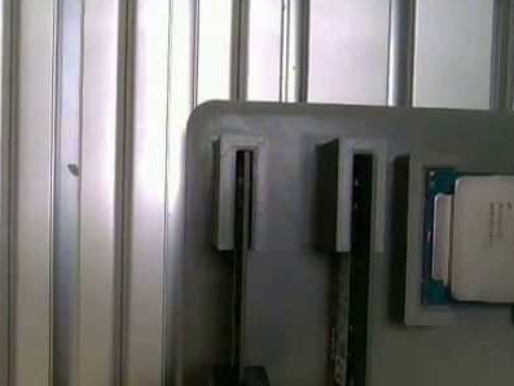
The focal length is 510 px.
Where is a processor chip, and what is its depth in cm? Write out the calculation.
Location: (497, 227)
Endpoints: (497, 302), (500, 175)
Span in the image = sqrt((500 - 497)^2 + (302 - 175)^2) = 127 px
Actual span: about 4.2 cm
Distance = focal length * actual span / span in the image = 510 * 4.2 / 127 = 16.9 cm
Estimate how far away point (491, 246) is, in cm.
16.8
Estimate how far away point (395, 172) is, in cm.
17.7
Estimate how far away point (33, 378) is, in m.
0.182
